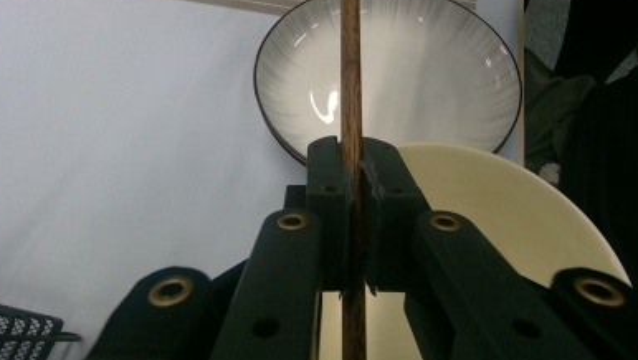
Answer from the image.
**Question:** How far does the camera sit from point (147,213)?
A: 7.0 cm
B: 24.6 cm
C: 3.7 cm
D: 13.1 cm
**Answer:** B: 24.6 cm

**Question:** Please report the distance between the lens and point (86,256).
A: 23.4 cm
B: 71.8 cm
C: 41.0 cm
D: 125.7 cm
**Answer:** A: 23.4 cm

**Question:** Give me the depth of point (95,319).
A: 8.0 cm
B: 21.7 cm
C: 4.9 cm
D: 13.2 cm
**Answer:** B: 21.7 cm

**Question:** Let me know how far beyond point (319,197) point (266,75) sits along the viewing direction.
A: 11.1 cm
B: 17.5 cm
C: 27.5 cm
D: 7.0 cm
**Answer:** B: 17.5 cm

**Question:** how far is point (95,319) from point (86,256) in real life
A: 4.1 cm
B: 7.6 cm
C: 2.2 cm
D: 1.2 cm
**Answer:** A: 4.1 cm

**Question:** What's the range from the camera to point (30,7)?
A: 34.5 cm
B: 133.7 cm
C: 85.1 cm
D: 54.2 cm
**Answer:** A: 34.5 cm

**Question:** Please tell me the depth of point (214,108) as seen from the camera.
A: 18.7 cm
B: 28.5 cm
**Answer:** B: 28.5 cm

